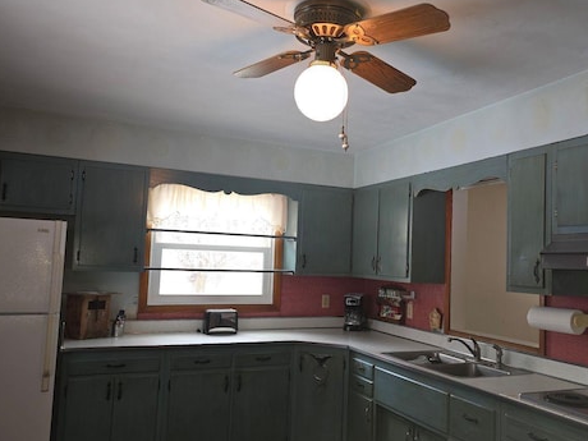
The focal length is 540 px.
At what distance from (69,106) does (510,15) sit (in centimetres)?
287

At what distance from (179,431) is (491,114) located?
290 cm

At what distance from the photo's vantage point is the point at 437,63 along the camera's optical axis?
2.59 meters

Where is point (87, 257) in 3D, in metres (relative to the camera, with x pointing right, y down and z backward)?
(-1.44, 0.26, -3.85)

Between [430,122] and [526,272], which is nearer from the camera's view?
[526,272]

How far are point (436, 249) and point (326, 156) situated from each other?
4.40 ft

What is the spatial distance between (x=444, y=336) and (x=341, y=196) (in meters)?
1.53

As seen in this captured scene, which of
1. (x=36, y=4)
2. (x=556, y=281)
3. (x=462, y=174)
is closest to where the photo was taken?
(x=36, y=4)

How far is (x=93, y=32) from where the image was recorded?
2483mm

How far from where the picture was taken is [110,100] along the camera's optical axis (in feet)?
11.5

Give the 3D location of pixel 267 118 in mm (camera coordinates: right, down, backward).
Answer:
(-175, -701, -3711)

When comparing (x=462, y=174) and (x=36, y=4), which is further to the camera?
(x=462, y=174)

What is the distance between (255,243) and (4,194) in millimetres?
1861

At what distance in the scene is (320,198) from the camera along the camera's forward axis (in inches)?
181

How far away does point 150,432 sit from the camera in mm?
3595

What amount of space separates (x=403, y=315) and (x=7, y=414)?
2792mm

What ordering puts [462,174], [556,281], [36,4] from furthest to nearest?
1. [462,174]
2. [556,281]
3. [36,4]

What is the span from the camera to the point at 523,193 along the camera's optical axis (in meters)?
2.88

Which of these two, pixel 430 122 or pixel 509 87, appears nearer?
pixel 509 87

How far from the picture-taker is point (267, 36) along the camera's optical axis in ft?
7.88

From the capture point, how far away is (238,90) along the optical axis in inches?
124

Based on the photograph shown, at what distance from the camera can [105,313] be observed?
12.7 feet

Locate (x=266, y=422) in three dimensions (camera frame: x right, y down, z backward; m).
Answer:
(-0.19, 1.46, -3.85)
